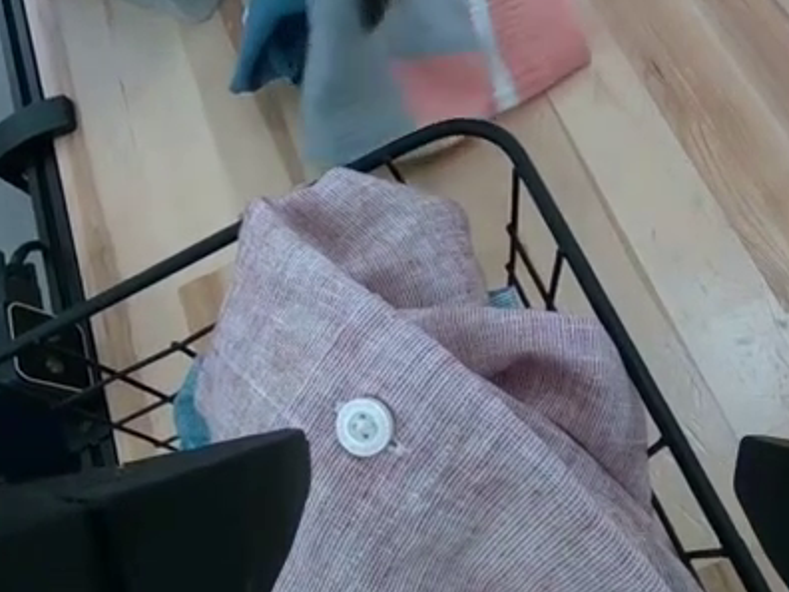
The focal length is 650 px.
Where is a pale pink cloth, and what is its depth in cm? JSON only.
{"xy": [485, 585], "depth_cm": 15.0}
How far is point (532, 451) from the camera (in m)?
0.137
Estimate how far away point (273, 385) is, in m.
0.157
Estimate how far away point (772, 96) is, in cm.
31.1
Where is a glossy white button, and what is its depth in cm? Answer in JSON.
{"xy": [365, 419], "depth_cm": 14.4}
